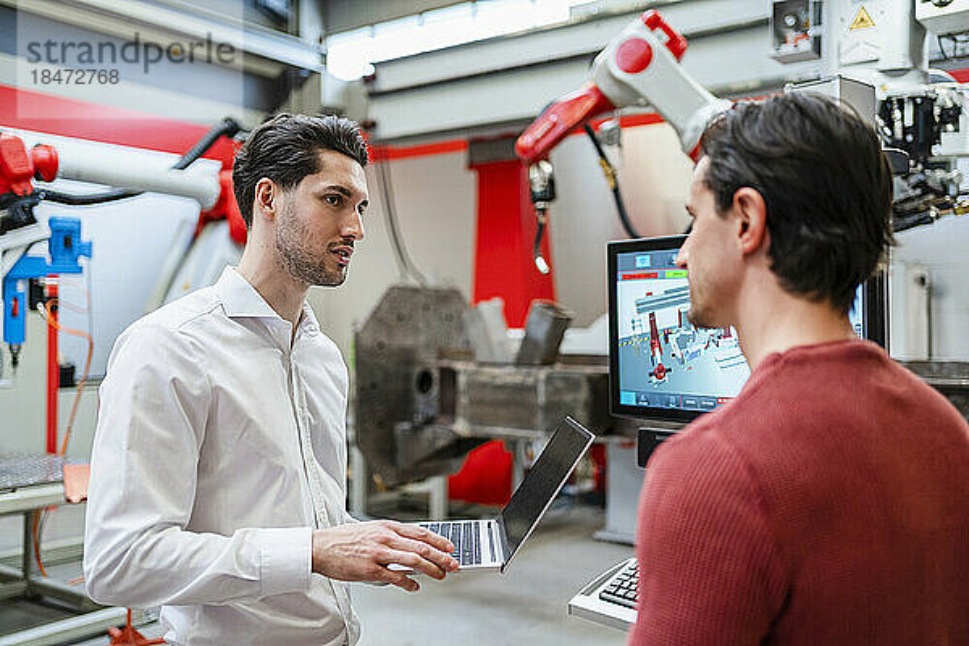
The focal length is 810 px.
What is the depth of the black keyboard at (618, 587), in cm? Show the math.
Opposite edges: (630, 558), (630, 609)
Physical size: about 8.1 cm
Size in pixels = 609 - 558 = 51 px
Distance = focal length * physical size / size in pixels = 810 * 8.1 / 51 = 128.6 cm
